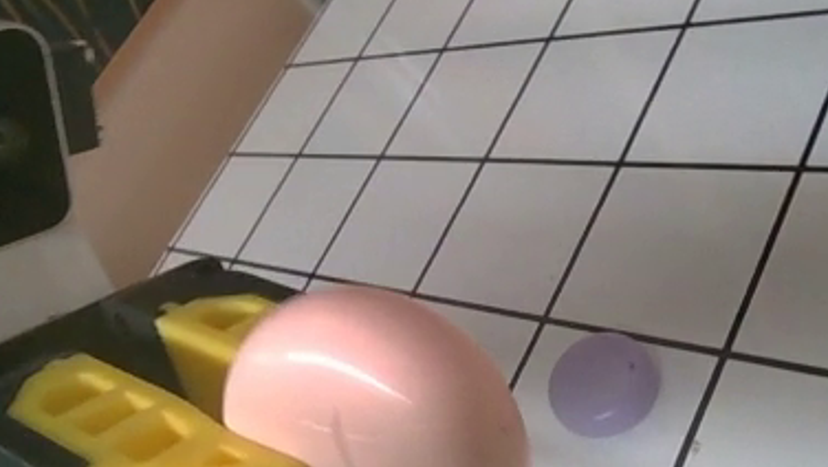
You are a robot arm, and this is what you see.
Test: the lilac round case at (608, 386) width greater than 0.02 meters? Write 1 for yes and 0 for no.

1

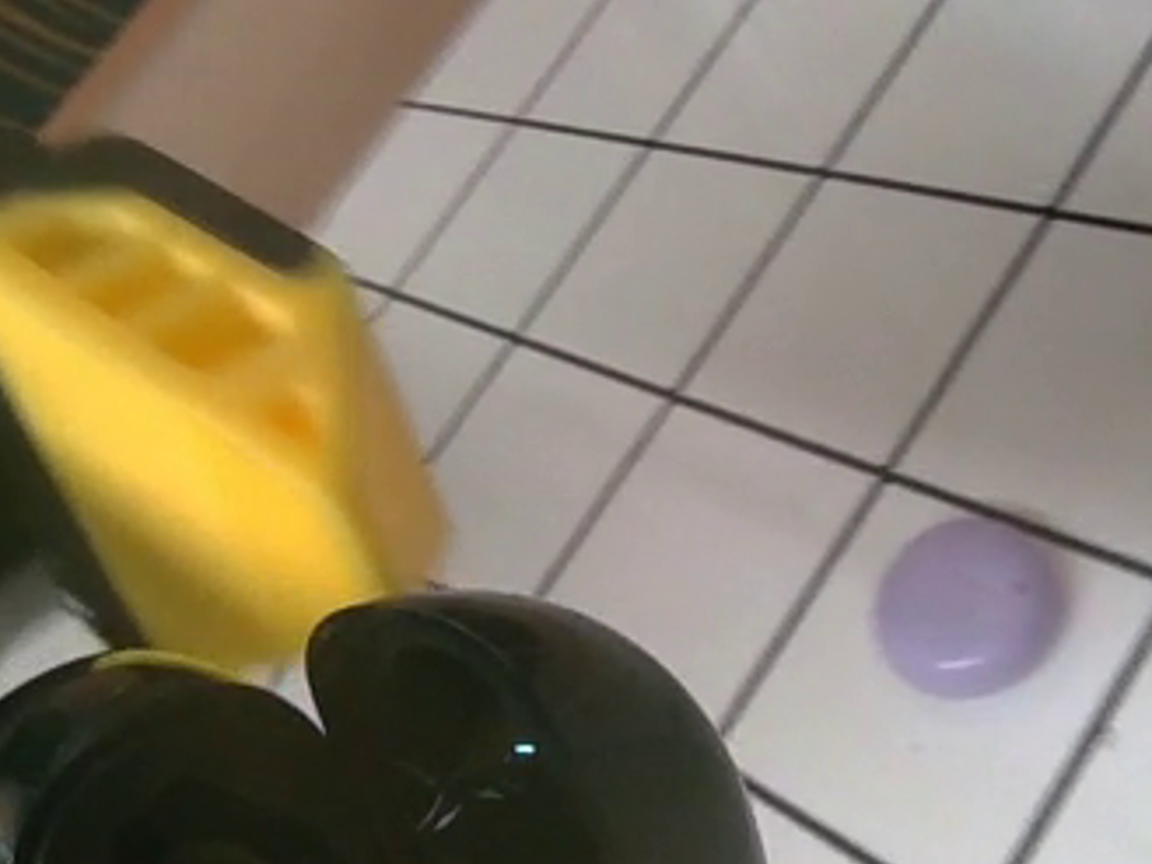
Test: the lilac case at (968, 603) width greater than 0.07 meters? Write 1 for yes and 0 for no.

0

